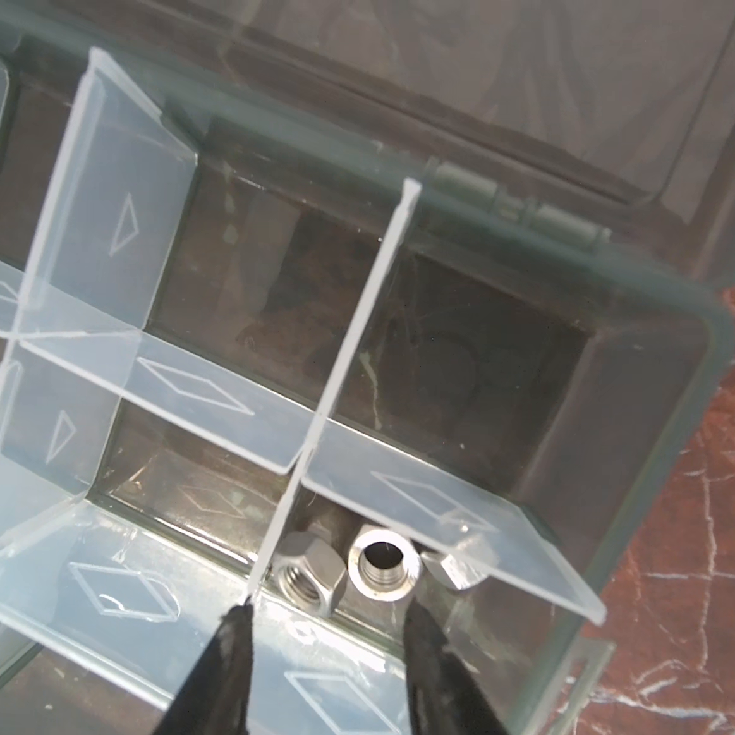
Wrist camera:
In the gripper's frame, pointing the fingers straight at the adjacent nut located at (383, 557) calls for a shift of 2.2cm right and 2.9cm down.
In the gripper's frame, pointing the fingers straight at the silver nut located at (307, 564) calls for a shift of 0.4cm left and 2.9cm down.
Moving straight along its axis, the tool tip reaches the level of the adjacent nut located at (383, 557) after 4.4cm.
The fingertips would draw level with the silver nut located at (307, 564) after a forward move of 4.1cm.
